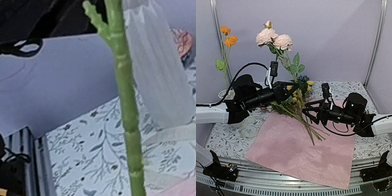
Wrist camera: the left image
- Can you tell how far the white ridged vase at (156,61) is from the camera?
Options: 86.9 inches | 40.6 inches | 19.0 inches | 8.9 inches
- 19.0 inches
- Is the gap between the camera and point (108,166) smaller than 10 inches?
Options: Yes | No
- No
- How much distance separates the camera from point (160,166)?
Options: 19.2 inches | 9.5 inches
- 19.2 inches
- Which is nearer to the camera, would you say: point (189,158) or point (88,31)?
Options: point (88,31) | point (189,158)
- point (88,31)
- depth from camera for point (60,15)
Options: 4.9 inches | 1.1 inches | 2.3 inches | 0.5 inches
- 4.9 inches
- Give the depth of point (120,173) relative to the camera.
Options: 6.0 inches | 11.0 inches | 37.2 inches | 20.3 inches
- 20.3 inches
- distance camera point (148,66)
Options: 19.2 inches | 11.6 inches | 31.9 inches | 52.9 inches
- 19.2 inches
